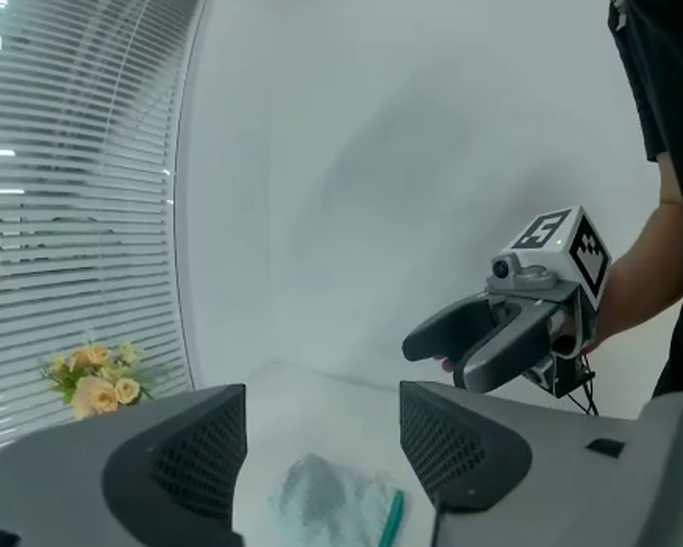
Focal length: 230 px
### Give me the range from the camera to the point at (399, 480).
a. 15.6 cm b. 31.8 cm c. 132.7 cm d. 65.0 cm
b

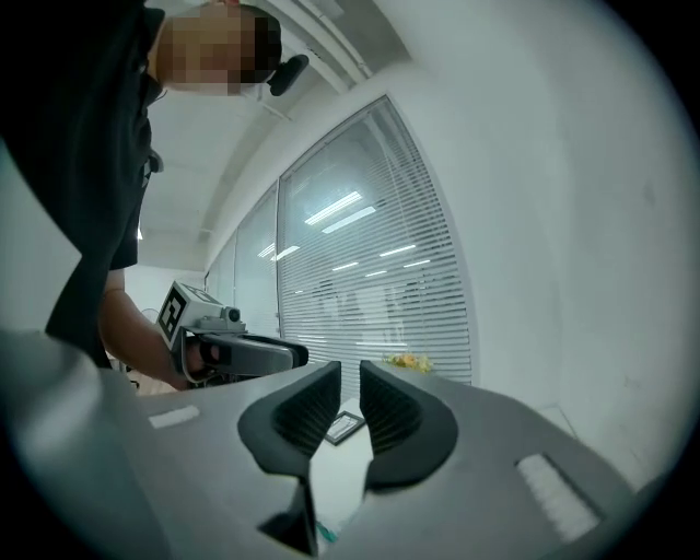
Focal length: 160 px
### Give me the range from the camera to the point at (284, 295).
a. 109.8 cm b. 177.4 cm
a

